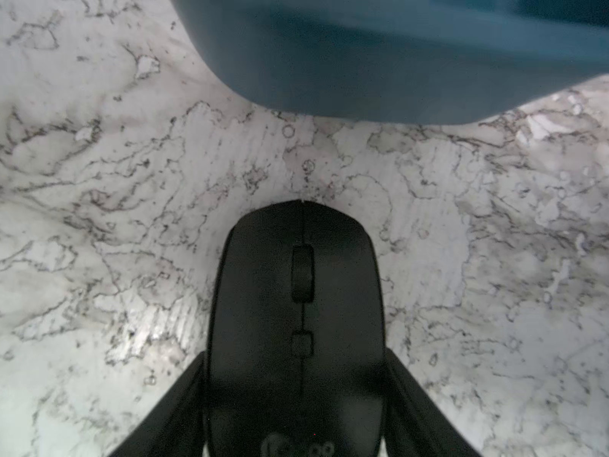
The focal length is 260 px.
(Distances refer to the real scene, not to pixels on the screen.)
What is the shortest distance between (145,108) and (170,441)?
0.343ft

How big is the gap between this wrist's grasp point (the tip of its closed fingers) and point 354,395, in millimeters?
23

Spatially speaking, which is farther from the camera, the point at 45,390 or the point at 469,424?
the point at 469,424

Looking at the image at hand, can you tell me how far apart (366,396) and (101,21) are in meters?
0.160

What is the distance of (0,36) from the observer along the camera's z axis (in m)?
0.092

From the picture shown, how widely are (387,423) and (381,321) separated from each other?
30mm

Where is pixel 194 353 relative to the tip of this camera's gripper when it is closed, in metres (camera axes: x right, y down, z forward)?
(-0.042, -0.003, 0.005)

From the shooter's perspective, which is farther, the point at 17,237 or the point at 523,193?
the point at 523,193

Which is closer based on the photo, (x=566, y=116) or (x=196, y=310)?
(x=196, y=310)

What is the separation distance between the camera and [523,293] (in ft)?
0.406

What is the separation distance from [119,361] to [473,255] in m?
0.154

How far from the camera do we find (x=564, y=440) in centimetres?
12.6

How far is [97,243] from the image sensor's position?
9.6 centimetres

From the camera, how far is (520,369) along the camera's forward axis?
0.403 feet

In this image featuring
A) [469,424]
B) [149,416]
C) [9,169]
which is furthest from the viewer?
[469,424]

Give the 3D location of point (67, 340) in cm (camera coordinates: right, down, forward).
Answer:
(-8.8, 3.9, 9.4)

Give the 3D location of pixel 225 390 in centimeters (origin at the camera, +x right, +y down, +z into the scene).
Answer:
(-2.4, 4.5, 7.7)

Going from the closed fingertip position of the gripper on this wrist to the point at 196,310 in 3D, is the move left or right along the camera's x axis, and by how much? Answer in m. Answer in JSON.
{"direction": "left", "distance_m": 0.042}

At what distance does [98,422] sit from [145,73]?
12.6cm

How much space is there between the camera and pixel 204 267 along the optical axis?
0.102 m

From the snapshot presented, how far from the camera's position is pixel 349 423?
3.07 inches

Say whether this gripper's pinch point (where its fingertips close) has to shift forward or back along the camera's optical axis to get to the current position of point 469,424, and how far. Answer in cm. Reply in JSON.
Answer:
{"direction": "forward", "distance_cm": 2.2}

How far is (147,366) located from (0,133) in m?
0.098

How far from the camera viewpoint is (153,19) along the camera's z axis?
0.328 feet

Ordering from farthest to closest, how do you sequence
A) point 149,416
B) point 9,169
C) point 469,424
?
point 469,424
point 9,169
point 149,416

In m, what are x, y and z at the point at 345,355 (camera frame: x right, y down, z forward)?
(0.013, 0.037, 0.082)

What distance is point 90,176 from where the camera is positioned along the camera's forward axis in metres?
0.096
